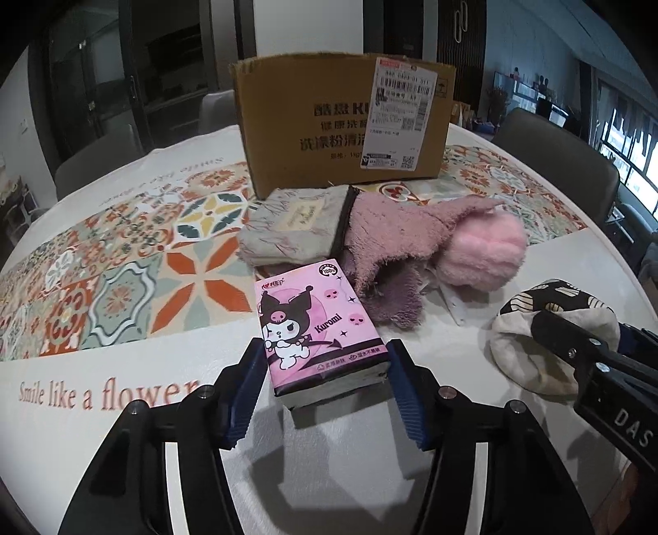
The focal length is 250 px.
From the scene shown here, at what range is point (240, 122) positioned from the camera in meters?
0.187

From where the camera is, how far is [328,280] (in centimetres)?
13.2

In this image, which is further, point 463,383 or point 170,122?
point 170,122

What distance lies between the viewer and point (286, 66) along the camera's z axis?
0.154m

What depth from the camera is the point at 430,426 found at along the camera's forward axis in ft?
0.197

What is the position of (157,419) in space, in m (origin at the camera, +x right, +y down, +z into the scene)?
(-0.054, 0.045, 0.059)

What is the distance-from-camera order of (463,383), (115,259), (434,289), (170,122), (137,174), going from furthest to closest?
(170,122) > (137,174) > (115,259) > (434,289) > (463,383)

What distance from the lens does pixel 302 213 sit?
0.615 feet

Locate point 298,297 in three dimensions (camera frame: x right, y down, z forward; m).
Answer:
(-0.014, 0.009, 0.124)

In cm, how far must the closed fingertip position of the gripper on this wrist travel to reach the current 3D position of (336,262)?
4.7

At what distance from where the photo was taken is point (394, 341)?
107 mm

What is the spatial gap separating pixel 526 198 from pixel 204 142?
0.630m

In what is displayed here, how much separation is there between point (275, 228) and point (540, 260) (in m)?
0.258

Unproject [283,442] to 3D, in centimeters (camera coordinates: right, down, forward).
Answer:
(-2.2, 8.3, 10.9)

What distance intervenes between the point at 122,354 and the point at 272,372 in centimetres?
13.5

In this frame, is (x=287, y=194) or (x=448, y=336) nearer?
(x=448, y=336)

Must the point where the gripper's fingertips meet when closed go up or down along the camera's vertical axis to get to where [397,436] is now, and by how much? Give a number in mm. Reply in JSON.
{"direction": "down", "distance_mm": 46}

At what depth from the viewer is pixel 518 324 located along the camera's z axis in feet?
0.349

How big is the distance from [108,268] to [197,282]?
0.137 m

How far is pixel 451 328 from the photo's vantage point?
14.9 cm

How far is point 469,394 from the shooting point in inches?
4.70

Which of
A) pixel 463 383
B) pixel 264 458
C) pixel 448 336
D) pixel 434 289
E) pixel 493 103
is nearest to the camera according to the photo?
pixel 264 458

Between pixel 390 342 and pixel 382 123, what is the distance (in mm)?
217

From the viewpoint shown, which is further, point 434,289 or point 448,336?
point 434,289

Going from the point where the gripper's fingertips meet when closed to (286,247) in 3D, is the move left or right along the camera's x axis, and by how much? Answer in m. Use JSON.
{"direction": "left", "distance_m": 0.024}

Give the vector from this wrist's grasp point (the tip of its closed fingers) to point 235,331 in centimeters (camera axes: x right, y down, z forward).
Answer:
(-5.8, -0.1, 2.2)

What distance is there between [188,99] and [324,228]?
3391mm
